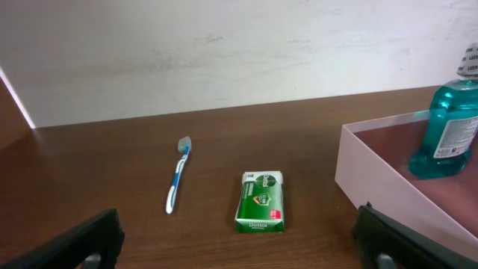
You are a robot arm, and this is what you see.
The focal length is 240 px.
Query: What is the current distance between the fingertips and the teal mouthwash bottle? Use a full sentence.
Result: The straight-line distance between the gripper tips and the teal mouthwash bottle is 328 mm.
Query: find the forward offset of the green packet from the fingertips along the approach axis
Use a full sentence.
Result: Depth-wise, along the approach, the green packet lies in front of the fingers by 139 mm.
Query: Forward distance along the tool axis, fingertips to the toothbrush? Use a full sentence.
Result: The toothbrush lies ahead of the gripper tips, along the gripper axis, by 335 mm.
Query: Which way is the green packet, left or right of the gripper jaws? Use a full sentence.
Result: Compared with the jaws, the green packet is off to the right.
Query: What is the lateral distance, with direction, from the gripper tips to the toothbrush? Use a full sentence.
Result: The side offset from the fingertips to the toothbrush works out to 105 mm left.
